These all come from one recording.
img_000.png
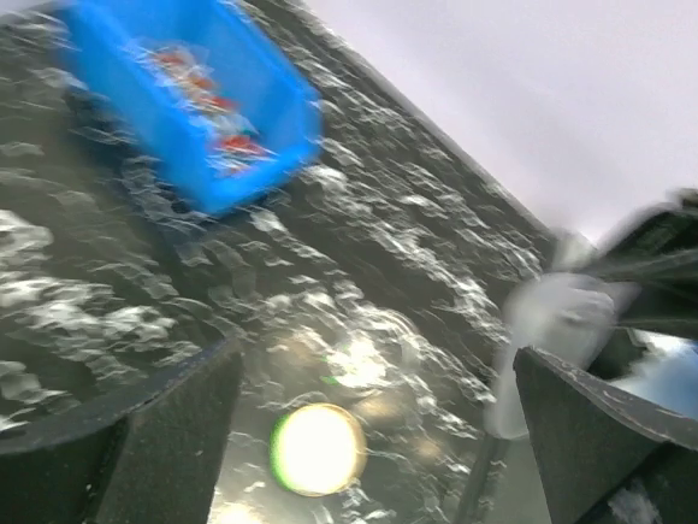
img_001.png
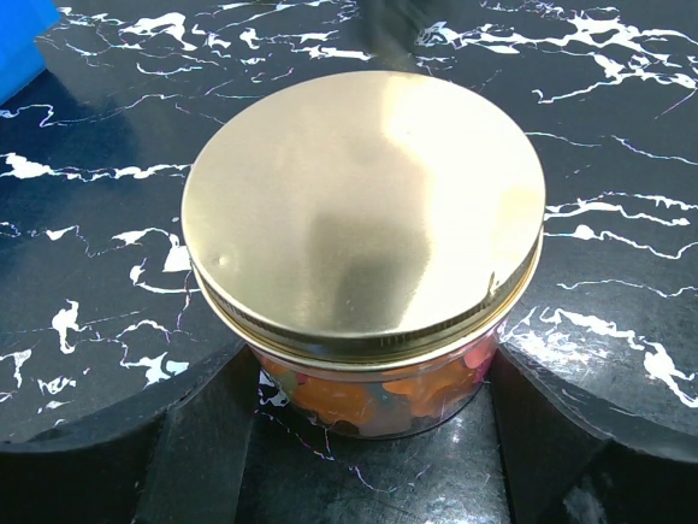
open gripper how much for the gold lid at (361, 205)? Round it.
roughly 3 in
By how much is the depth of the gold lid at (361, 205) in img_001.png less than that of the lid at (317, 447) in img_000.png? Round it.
14 in
